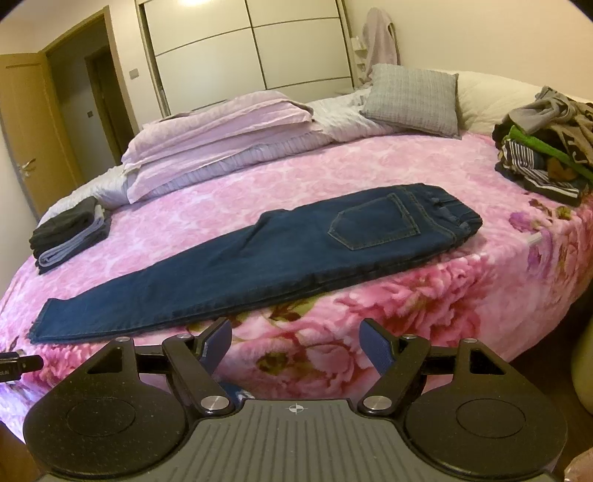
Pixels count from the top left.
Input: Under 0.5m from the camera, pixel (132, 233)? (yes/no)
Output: no
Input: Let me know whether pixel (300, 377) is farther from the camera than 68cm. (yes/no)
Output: no
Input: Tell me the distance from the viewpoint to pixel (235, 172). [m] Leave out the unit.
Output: 0.967
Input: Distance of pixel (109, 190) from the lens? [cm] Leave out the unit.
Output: 90.5
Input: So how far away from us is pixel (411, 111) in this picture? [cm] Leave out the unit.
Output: 93.8
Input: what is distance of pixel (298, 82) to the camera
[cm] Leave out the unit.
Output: 217.0
